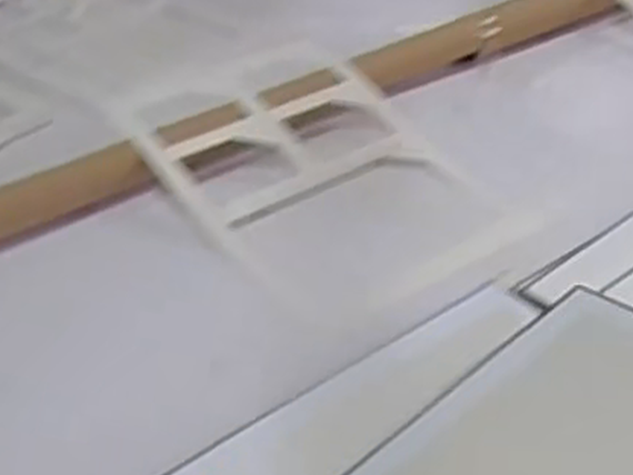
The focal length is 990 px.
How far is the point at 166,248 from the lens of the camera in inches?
34.70

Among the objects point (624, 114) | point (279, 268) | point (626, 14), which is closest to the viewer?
point (279, 268)

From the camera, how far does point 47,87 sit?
1.081 m

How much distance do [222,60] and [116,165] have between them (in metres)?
0.228

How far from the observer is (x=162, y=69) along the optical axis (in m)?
1.084

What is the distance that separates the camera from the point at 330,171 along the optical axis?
3.163 feet

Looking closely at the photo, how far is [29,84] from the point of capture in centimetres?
109.2

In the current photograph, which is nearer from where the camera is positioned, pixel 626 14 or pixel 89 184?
pixel 89 184

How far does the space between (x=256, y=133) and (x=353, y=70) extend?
0.467 ft

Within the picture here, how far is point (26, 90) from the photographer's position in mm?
1082

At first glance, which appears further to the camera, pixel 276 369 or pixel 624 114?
pixel 624 114

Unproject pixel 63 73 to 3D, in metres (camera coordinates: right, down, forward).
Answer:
(-0.275, -0.178, 1.096)

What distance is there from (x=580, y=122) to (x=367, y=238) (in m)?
0.319

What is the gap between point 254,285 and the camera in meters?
0.846

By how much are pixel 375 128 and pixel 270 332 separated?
291mm

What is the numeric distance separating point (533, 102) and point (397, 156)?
195 mm

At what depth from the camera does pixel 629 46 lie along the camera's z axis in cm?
119.4

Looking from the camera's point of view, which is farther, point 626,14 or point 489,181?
point 626,14

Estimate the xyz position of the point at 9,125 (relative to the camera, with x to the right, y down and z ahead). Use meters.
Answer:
(-0.314, -0.114, 1.030)

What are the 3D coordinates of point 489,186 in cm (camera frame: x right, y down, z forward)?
(16.6, -4.9, 94.9)

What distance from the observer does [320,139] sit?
3.247ft

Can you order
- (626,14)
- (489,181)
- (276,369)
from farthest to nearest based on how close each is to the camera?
(626,14) → (489,181) → (276,369)

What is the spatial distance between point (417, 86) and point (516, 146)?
142 millimetres
